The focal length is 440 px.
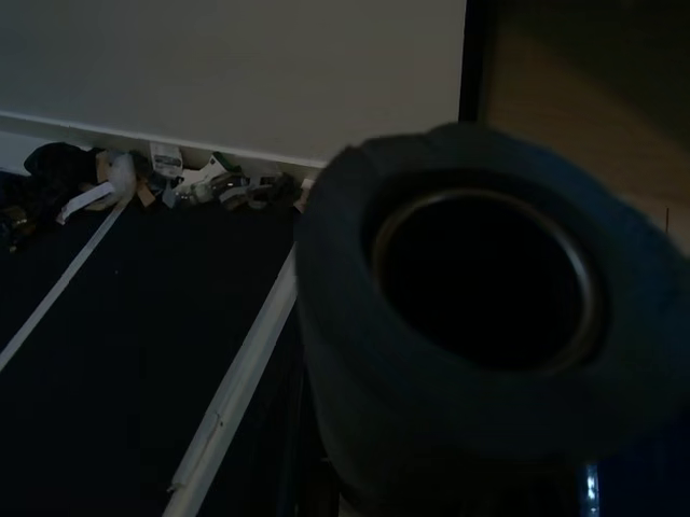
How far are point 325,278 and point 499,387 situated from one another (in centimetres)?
3.2

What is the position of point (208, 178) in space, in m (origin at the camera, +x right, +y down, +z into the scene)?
(-0.248, -0.139, 0.778)

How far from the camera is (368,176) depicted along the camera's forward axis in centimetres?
8.5

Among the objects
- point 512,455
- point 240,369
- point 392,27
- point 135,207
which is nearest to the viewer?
point 512,455

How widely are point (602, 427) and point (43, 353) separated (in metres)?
0.821

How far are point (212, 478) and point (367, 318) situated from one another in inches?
23.19

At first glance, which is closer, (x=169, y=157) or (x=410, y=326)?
(x=410, y=326)

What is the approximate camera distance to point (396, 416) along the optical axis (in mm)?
65

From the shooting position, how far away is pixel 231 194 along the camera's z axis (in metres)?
0.762

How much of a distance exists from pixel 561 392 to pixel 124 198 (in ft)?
2.932

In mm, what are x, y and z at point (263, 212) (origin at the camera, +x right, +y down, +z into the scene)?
(-147, -76, 762)

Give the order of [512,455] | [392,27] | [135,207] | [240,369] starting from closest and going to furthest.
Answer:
1. [512,455]
2. [392,27]
3. [240,369]
4. [135,207]

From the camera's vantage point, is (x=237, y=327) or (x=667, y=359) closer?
(x=667, y=359)

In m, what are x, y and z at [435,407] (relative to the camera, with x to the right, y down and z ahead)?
(0.013, 0.022, 0.064)

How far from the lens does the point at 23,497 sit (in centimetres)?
57.4

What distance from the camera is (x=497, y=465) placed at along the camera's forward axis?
65 mm

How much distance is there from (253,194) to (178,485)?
453 millimetres

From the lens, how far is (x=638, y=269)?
3.02 inches

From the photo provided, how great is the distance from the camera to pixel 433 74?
0.500 meters

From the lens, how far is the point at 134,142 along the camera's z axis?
840mm

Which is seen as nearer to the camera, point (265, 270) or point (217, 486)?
point (217, 486)

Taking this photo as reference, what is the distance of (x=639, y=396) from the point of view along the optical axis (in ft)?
0.215
